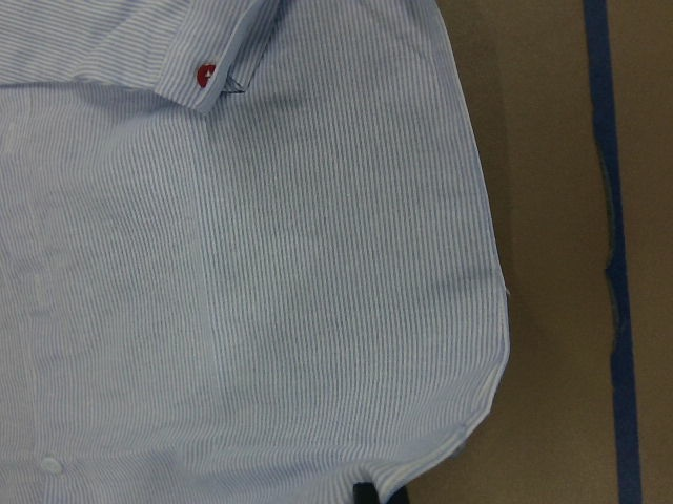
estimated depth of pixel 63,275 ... 28.6 cm
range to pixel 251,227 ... 25.9 cm
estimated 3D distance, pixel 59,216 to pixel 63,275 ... 3.5 cm
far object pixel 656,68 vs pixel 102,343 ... pixel 102,343
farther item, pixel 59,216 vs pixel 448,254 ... pixel 59,216
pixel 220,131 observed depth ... 26.1 cm
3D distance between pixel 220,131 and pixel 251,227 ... 5.4 cm
